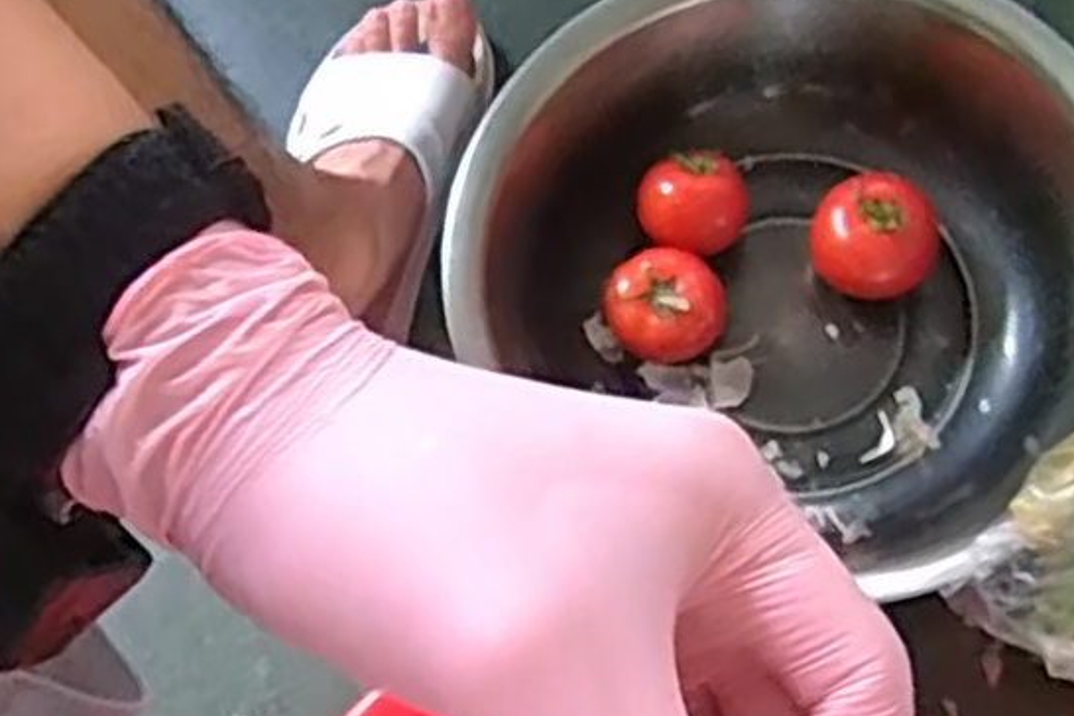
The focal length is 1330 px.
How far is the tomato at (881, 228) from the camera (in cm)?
79.2
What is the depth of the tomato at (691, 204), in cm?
81.1
